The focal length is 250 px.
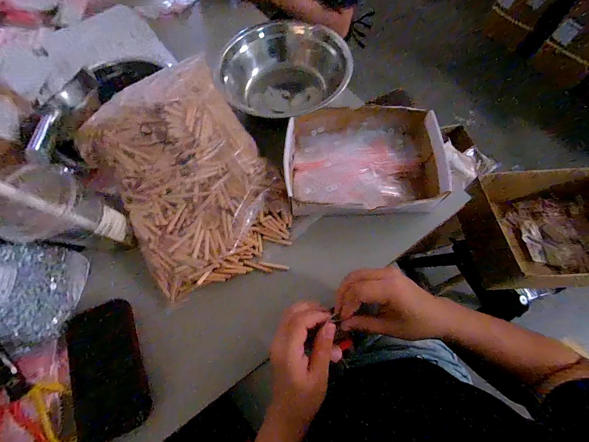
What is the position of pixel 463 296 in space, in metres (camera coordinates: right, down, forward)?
(0.491, 0.220, 0.730)

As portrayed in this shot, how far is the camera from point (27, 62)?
0.560 m

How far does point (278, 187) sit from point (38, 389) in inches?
16.49

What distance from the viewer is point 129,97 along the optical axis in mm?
365

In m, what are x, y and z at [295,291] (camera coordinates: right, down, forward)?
(0.001, 0.110, 0.394)

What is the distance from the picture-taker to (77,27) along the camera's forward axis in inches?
24.90

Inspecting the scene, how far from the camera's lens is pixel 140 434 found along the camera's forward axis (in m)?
0.396

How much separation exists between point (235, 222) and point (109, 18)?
687mm

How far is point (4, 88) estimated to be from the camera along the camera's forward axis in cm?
40.8

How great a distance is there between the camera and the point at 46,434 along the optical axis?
0.320 m

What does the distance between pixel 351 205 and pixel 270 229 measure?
5.38 inches

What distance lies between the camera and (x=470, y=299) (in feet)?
2.335

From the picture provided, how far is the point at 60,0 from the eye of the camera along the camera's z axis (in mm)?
659

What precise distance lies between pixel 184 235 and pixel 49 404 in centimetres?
27.2

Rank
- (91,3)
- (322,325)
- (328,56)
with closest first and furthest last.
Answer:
(322,325) → (328,56) → (91,3)

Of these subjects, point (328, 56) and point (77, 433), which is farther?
point (328, 56)

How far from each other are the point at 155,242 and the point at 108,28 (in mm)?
632

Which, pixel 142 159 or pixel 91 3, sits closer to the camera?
pixel 142 159

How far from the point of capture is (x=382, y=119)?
0.439m

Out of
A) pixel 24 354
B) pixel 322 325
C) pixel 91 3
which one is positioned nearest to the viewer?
pixel 322 325

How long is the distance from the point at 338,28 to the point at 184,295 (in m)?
0.763

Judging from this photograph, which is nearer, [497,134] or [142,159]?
[142,159]

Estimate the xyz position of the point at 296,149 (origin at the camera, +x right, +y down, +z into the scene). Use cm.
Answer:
(0.4, -13.1, 45.9)
